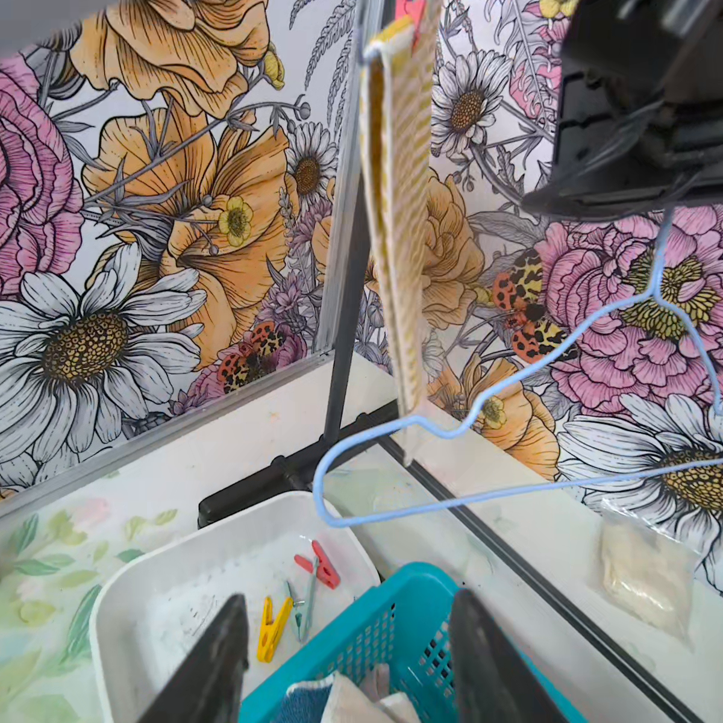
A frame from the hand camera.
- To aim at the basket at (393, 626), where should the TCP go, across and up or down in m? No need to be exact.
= right by 0.04 / down by 0.27
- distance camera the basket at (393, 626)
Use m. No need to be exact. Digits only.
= 0.37
